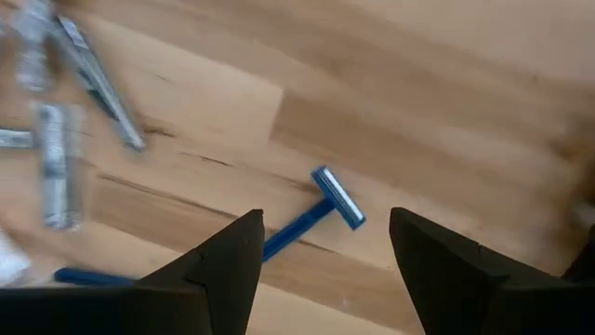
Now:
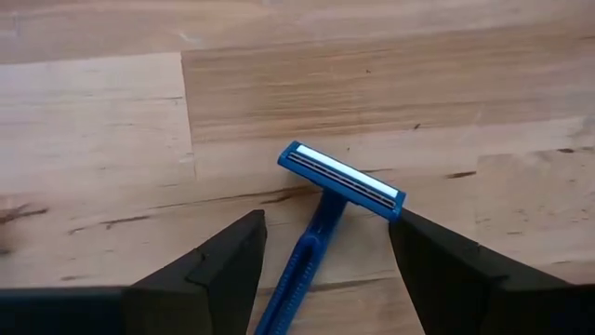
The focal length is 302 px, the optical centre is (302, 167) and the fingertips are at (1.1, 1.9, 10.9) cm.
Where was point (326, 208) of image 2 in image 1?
[322, 206]
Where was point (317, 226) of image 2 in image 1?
[314, 212]
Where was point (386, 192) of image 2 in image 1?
[357, 214]
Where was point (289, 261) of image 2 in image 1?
[292, 223]
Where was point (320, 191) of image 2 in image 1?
[323, 197]
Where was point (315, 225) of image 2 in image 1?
[313, 211]
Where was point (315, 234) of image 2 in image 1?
[311, 215]
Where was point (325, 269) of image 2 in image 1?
[309, 234]
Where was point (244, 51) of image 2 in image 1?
[321, 104]
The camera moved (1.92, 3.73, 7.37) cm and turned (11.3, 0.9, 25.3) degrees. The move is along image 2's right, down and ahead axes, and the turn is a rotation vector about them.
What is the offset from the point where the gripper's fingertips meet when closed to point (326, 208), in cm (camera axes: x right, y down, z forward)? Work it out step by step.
Same point in image 1: (322, 206)
Lens distortion: small
With the camera's turn undone = (322, 206) rotated by (-11.3, -0.9, -25.3) degrees = (347, 255)
Parallax in y = 255 - 208 = 47 px
Pixels from centre = 255 - 167 = 88 px
Depth = (focal length × move down - pixels from centre × move ahead) / parallax = (302 × 3.73 - 88 × 7.37) / 47 = (1126.46 - 648.56) / 47 = 477.9 / 47 = 10.2 cm
Right of the camera = (x - centre x) × depth / focal length = (326 - 302) × 10.2 / 302 = 0.8 cm
Down from the camera = (y - centre y) × depth / focal length = (208 - 167) × 10.2 / 302 = 1.4 cm
From the fingertips = (right, down, depth) - fingertips = (0.8, 1.4, 10.2) - (1.1, 1.9, 10.9) = (-0.3, -0.5, -0.7) cm
Is that point where the fingertips would close? yes
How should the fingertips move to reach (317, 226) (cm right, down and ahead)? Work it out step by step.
Same point in image 1: (314, 212)
Lens distortion: small
With the camera's turn undone = (314, 212) rotated by (-11.3, -0.9, -25.3) degrees = (342, 264)
Parallax in y = 264 - 226 = 38 px
Pixels from centre = 264 - 167 = 97 px
Depth = (focal length × move down - pixels from centre × move ahead) / parallax = (302 × 3.73 - 97 × 7.37) / 38 = (1126.46 - 714.89) / 38 = 411.57 / 38 = 10.8 cm
Right of the camera = (x - centre x) × depth / focal length = (317 - 302) × 10.8 / 302 = 0.5 cm
Down from the camera = (y - centre y) × depth / focal length = (226 - 167) × 10.8 / 302 = 2.1 cm
From the fingertips = (right, down, depth) - fingertips = (0.5, 2.1, 10.8) - (1.1, 1.9, 10.9) = (-0.6, 0.2, -0.1) cm
Is that point where the fingertips would close? yes
